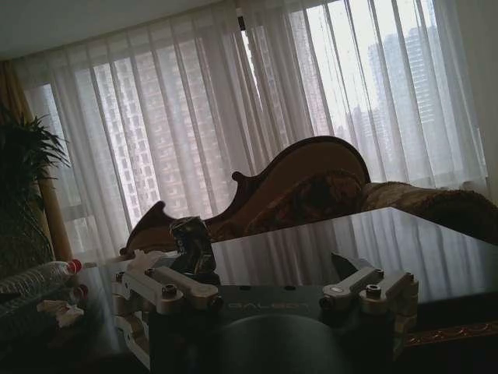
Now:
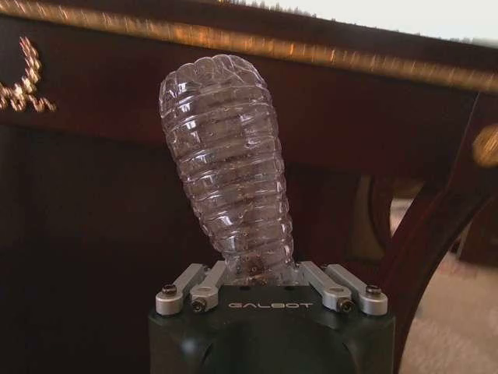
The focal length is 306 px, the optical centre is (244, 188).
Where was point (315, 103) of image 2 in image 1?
out of view
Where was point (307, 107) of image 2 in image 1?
out of view
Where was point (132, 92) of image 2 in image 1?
out of view
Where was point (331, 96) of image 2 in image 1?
out of view
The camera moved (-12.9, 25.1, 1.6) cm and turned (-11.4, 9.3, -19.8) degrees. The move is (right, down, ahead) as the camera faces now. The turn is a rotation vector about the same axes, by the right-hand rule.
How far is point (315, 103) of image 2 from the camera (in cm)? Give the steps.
In image 1: out of view, so can't triangulate
Depth by eye ≈ 32.6 cm
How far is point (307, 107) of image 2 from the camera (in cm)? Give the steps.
In image 1: out of view, so can't triangulate
Depth by eye ≈ 32.8 cm
